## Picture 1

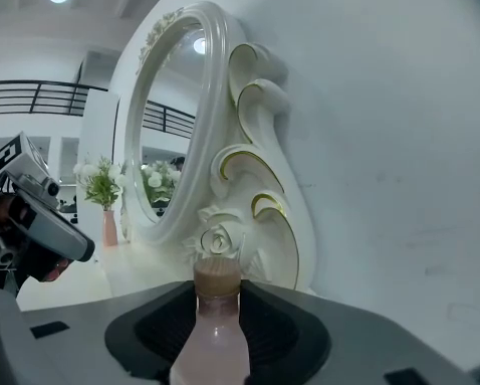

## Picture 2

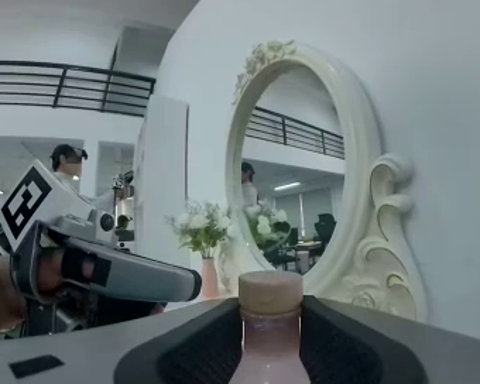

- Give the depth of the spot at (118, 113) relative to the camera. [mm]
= 3068
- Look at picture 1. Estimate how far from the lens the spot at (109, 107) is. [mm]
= 824
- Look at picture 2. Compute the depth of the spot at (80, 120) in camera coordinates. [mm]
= 2731
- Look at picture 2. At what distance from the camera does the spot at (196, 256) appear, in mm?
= 1120
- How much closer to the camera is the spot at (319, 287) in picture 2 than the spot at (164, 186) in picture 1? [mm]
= 106
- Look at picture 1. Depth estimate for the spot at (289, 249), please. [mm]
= 125
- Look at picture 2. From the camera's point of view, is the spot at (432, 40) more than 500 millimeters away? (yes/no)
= no
